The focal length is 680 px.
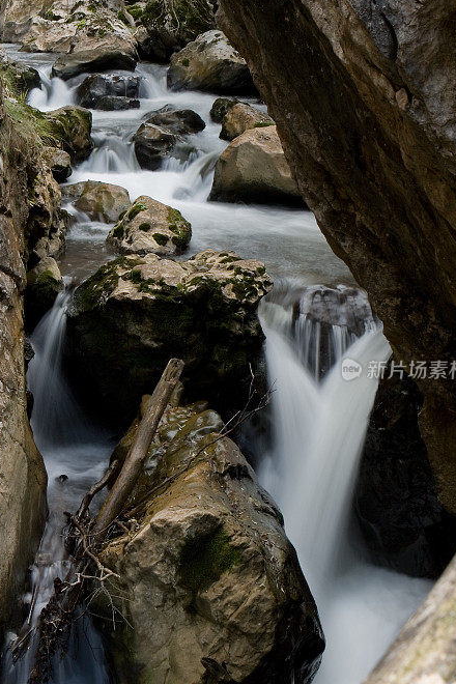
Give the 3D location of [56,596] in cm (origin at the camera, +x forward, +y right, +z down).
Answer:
(433, -110, 163)

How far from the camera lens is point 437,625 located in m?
1.26

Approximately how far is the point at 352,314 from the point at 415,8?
457 centimetres

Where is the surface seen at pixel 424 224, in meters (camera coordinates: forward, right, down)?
(3.39, 0.97, -0.58)

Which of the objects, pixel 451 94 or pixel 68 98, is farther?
pixel 68 98

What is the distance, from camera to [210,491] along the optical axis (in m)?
4.53

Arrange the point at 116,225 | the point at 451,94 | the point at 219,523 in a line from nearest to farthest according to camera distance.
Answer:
1. the point at 451,94
2. the point at 219,523
3. the point at 116,225

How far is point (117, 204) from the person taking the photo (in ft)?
32.2

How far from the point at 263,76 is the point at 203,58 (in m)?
12.4

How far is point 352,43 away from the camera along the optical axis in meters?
2.71

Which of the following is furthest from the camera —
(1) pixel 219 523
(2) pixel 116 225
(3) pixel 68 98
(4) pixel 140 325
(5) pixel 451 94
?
(3) pixel 68 98

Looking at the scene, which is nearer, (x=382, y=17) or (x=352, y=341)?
(x=382, y=17)

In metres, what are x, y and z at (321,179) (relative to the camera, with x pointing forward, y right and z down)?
(4.27, 0.58, -1.00)

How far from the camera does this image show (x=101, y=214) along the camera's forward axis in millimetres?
9626

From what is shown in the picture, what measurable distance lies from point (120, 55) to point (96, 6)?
11.8 ft

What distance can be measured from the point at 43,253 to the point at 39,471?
2961 millimetres

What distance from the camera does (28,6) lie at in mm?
20568

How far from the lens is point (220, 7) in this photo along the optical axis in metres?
4.38

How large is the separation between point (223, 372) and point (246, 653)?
109 inches

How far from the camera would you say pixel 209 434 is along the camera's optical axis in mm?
5183

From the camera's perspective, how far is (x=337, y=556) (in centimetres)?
570

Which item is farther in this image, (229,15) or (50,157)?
(50,157)

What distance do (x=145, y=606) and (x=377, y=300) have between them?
240cm
